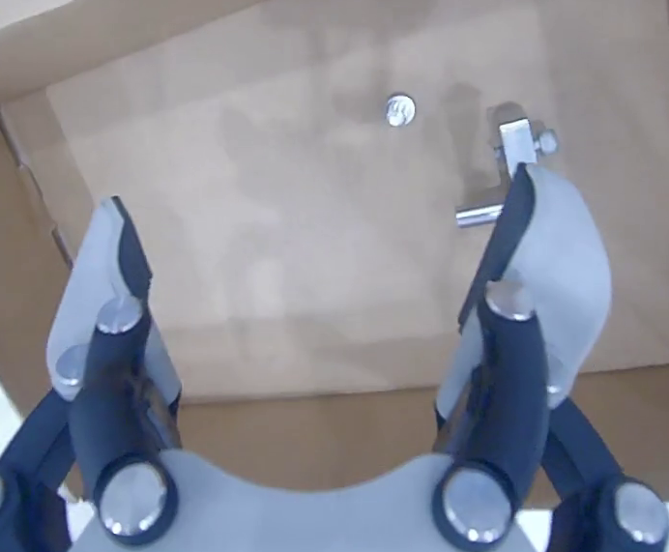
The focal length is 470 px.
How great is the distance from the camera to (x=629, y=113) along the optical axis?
171 millimetres

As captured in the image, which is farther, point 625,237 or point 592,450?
point 625,237

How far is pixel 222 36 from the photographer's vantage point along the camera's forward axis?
0.180m

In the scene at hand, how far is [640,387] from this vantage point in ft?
0.710

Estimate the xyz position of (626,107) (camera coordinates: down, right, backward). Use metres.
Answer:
(-0.062, 0.111, -0.170)

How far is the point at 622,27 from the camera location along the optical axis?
0.157 metres

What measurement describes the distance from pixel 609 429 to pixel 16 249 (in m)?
0.281

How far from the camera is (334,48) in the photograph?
17.6cm

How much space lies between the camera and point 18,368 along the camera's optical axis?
0.221 meters

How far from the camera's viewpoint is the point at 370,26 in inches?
6.69

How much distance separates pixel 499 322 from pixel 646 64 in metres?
0.141

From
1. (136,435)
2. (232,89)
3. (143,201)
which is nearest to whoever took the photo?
(136,435)

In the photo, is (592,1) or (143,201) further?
(143,201)

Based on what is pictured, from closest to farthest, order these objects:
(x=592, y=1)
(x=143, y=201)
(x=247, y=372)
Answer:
(x=592, y=1) → (x=143, y=201) → (x=247, y=372)

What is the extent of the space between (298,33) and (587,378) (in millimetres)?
200

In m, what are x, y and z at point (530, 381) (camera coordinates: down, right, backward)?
(0.016, 0.031, -0.079)

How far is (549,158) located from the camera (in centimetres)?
18.4

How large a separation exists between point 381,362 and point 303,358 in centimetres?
4.1

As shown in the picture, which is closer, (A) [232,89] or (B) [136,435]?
(B) [136,435]

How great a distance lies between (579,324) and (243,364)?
0.663ft

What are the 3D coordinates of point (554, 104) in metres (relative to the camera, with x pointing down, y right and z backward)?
(-0.065, 0.086, -0.174)

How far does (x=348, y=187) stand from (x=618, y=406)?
14.5cm

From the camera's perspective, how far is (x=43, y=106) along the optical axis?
0.688 feet
